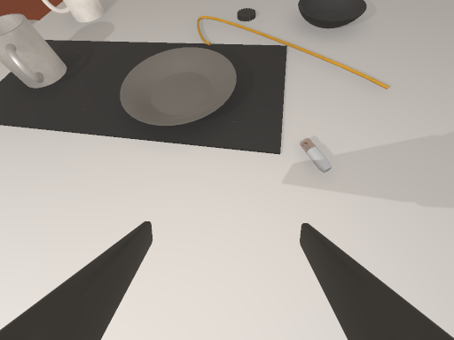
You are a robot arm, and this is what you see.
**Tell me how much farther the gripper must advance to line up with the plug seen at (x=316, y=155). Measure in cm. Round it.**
Roughly 12 cm ahead of the tips.

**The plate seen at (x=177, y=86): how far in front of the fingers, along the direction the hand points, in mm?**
227 mm from the fingertips.

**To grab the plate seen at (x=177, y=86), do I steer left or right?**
Hmm, left.

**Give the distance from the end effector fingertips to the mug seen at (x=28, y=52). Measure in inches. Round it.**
The mug seen at (x=28, y=52) is 17 in away.

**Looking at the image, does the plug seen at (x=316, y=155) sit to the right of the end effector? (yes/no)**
yes

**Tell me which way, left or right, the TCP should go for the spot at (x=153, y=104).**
Left, that's it.

